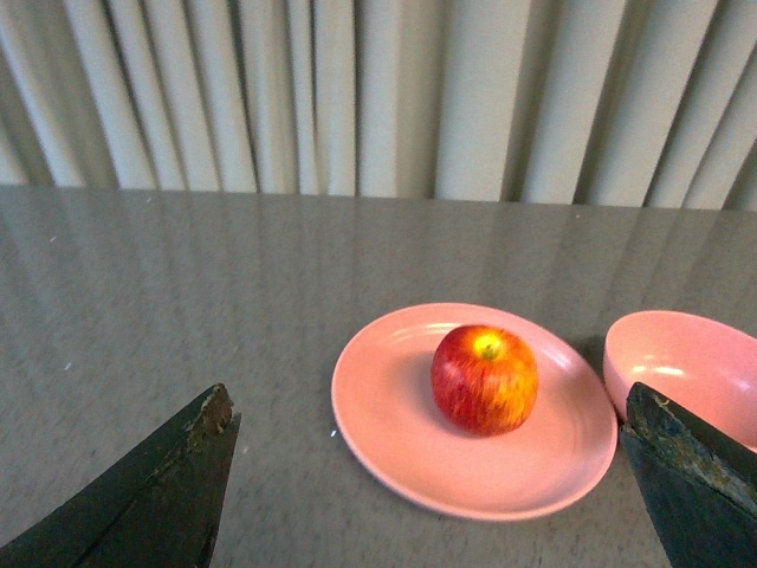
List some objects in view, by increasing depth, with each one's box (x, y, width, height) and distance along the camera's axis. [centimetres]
red apple: [431, 325, 107, 110]; 28.6 cm
pink plate: [331, 304, 286, 217]; 33.6 cm
pink bowl: [603, 311, 154, 141]; 36.6 cm
white curtain: [0, 0, 757, 211]; 58.9 cm

